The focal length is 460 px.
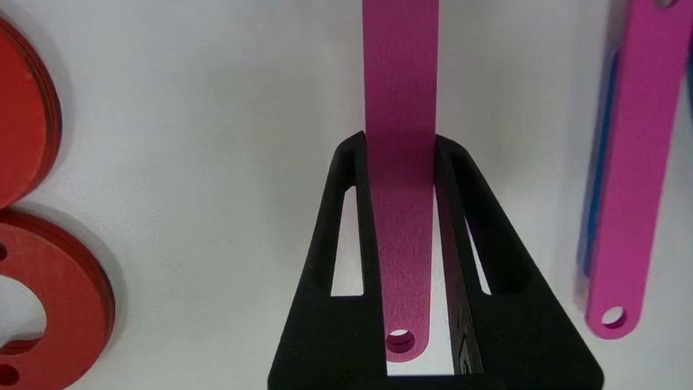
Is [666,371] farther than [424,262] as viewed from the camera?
Yes

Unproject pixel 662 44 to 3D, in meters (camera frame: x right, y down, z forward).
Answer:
(0.097, -0.046, 0.133)

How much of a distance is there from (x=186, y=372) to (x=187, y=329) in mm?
20

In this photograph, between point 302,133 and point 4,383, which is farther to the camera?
point 4,383

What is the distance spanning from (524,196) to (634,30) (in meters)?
0.063

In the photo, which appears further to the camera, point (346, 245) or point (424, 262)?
point (346, 245)

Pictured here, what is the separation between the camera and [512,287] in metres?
0.087

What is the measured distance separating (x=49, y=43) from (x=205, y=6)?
0.165 feet

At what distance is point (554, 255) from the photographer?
0.169 m

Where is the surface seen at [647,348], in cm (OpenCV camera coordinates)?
(12.2, 6.2, 18.3)

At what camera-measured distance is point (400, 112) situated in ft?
0.373

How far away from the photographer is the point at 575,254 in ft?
0.554

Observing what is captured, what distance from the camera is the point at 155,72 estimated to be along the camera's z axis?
147 mm

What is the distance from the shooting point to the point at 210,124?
153mm

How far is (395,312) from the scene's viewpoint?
0.451 feet

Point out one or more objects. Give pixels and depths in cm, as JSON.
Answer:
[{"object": "strip", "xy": [399, 24], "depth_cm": 10.5}]

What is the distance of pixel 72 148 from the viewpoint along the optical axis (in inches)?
6.11

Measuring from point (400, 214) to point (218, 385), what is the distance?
0.113 metres
